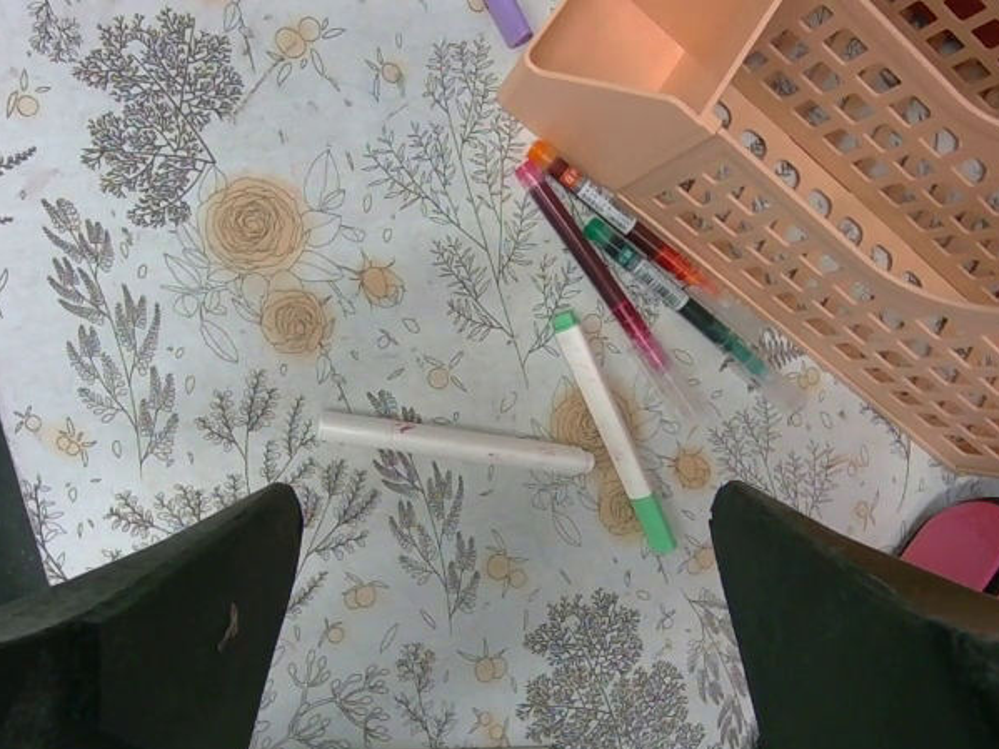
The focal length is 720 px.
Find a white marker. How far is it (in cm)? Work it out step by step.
Pixel: (371, 432)
Endpoints: (318, 424), (594, 463)
Apparent size = √((594 − 318)² + (463 − 424)²) = 279 px
Real size ≈ 12.2 cm
Depth = focal length × real size / apparent size = 720 × 12.2 / 279 = 31.5 cm
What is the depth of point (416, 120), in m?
0.31
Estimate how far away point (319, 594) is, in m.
0.30
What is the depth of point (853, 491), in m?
0.38
